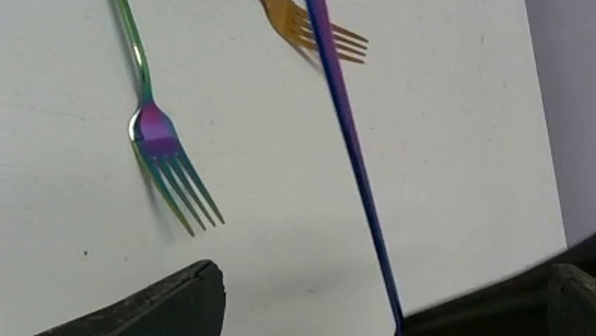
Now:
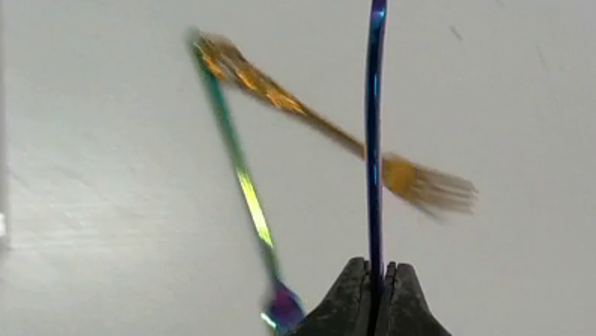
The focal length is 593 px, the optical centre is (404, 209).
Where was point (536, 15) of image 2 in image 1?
out of view
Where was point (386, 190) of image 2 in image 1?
[267, 22]
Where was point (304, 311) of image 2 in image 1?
[180, 141]
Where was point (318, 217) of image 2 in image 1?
[196, 35]
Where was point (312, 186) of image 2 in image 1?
out of view
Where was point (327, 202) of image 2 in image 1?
[206, 20]
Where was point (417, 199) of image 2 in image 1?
[303, 47]
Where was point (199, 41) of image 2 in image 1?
out of view
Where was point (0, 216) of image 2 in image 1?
out of view
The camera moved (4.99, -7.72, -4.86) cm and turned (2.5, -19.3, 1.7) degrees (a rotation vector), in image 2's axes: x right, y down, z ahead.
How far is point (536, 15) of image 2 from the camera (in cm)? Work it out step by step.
Same point in image 1: out of view, so can't triangulate
Depth by eye ~ 55.4 cm
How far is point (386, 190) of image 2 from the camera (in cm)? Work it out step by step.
Same point in image 1: (267, 22)
Lens distortion: small
Without the rotation = (267, 22) rotated by (-2.5, 19.3, -1.7) degrees = (465, 55)
Parallax in y = 55 - 190 = -135 px
Pixels from centre = 55 - 209 = -154 px
Depth = (focal length * move down - pixels from centre * move ahead) / parallax = (593 * (-7.72) - (-154) * (-4.86)) / (-135) = (-4577.96 - 748.44) / (-135) = -5326.4 / (-135) = 39.5 cm
